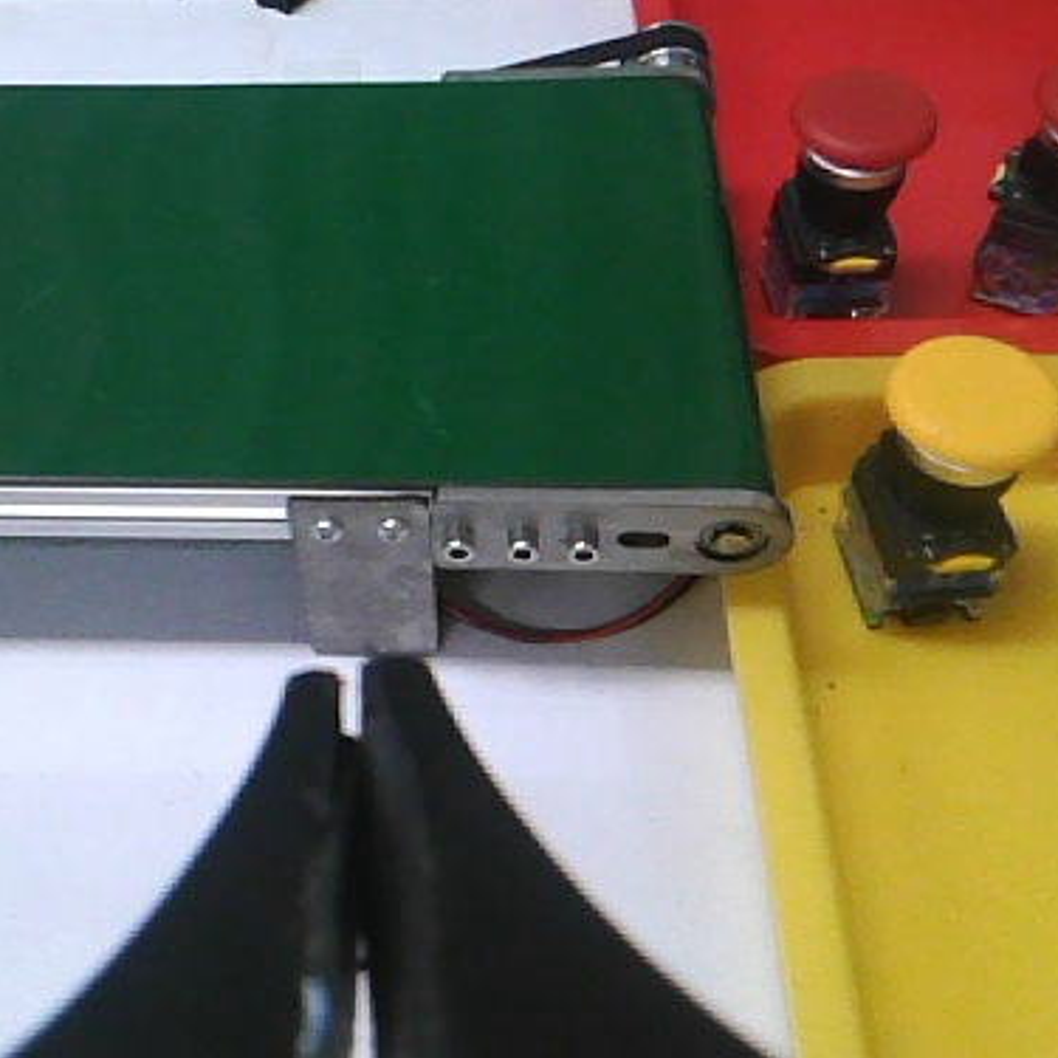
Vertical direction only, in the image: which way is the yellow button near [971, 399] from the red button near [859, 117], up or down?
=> down
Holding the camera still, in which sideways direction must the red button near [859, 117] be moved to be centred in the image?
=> left
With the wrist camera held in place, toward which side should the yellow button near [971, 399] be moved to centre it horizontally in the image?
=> left
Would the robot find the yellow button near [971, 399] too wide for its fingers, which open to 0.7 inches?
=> yes
